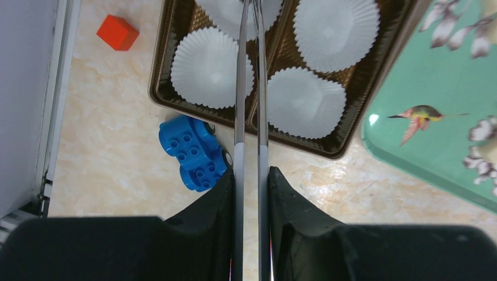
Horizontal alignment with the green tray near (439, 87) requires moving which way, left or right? right
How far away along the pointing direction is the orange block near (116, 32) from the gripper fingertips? 16.3 cm
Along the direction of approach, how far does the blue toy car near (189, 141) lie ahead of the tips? 9.0 cm
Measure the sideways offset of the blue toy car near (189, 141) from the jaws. 6.7 cm to the left
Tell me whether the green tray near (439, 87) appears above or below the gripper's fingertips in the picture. above
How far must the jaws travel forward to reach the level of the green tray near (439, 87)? 13.7 cm
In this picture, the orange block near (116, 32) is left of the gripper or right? left
